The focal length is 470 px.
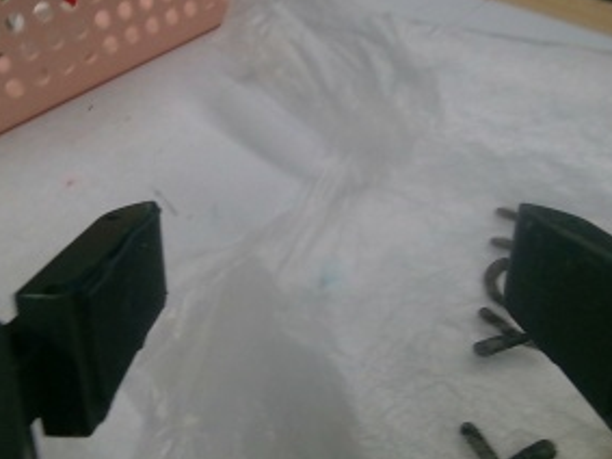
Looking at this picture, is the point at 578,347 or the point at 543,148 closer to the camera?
the point at 578,347

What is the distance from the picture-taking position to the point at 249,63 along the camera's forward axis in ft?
0.953

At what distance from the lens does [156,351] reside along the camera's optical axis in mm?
170

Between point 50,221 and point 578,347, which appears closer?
point 578,347

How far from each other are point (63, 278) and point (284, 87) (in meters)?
0.224

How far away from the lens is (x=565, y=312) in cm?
8.1

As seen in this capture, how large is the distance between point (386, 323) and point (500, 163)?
0.106 m

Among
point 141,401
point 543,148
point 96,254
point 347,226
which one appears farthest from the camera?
point 543,148

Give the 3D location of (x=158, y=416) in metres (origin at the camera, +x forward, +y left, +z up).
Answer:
(0.156, 0.049, -0.062)

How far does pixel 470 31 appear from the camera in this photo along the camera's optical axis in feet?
1.009

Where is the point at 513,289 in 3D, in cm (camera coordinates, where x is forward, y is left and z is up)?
(9.4, -4.1, -1.2)

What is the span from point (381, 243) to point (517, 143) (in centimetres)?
9.5

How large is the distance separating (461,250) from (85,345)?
0.528ft

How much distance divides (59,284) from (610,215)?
0.715ft

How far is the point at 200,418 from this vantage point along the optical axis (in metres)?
0.155

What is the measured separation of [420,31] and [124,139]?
202 mm

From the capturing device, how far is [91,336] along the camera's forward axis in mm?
68

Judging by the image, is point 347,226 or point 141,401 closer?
point 141,401

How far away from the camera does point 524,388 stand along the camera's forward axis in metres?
0.159

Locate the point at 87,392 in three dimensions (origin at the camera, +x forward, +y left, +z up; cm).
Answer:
(6.7, 3.1, -2.3)

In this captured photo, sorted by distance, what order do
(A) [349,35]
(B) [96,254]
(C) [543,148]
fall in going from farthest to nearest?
(A) [349,35] > (C) [543,148] > (B) [96,254]

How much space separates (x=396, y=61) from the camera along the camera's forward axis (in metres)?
0.285

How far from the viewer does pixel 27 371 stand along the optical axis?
0.063 meters
